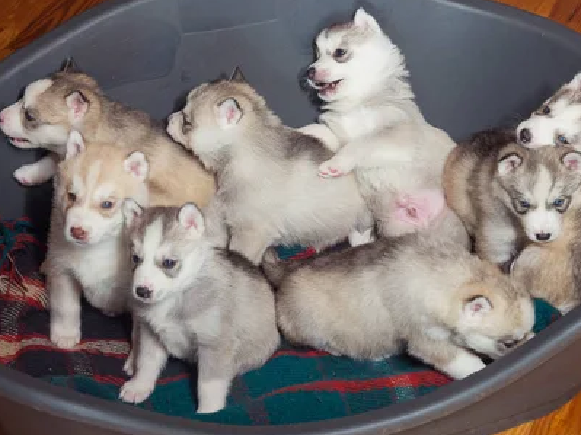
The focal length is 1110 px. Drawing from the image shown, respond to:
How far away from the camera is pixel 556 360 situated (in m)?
1.91

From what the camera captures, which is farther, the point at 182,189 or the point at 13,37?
the point at 13,37

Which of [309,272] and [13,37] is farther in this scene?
[13,37]

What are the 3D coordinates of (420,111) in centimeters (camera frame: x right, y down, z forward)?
(30, -24, 253)

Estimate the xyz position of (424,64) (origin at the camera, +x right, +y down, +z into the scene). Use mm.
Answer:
(306, -349, 2528)

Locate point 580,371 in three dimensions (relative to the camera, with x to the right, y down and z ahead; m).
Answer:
(0.54, 0.29, 2.05)

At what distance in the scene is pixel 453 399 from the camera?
5.71 feet

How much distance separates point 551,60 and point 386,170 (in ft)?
1.41

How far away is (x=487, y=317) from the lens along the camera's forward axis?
1.94 meters

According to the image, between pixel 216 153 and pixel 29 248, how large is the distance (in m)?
0.46

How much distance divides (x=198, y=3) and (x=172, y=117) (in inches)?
12.3

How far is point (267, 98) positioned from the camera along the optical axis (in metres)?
2.61

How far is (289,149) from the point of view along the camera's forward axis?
2.24 meters

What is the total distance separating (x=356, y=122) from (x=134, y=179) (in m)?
0.57

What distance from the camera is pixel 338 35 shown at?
7.84 ft

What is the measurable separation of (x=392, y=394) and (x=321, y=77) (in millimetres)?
721

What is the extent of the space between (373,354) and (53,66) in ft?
3.04

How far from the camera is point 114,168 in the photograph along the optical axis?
6.63ft

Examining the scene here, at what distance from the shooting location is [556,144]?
7.08 ft

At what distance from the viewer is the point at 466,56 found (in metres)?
2.48

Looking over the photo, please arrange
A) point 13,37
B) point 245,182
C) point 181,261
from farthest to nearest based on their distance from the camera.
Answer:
point 13,37 > point 245,182 > point 181,261

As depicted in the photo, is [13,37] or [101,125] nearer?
[101,125]

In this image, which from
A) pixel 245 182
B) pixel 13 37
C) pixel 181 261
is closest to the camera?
pixel 181 261
